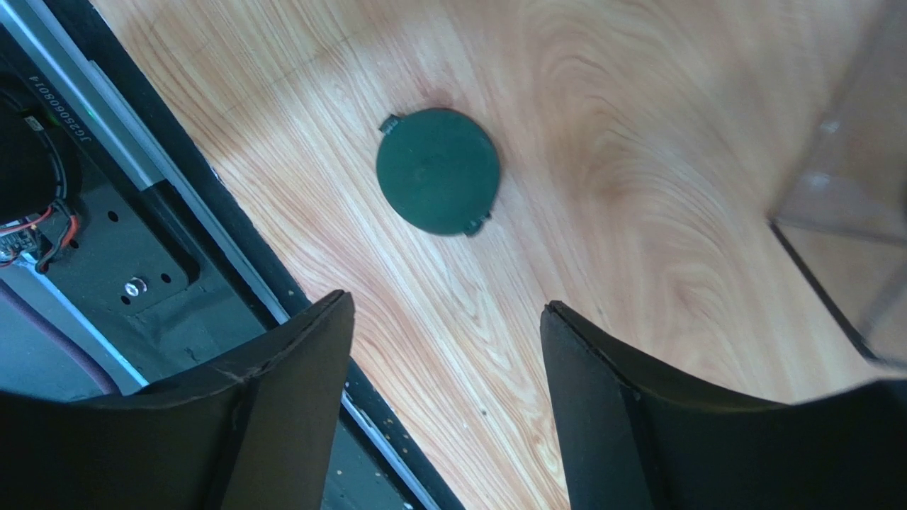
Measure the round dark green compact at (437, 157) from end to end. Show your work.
Physical size ≈ 5.3 cm
Edge pixels: (436, 234), (439, 108)
Size in pixels = √((439 - 436)² + (234 - 108)²) = 126 px
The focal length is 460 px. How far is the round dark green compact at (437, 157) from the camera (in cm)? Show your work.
Distance = focal length × physical size / size in pixels = 460 × 5.3 / 126 = 19.3 cm
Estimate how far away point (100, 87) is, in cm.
22.3
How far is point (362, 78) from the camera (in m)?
0.182
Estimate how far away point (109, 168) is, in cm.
22.5
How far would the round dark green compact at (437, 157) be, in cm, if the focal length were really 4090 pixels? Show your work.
Distance = focal length × physical size / size in pixels = 4090 × 5.3 / 126 = 172.0 cm
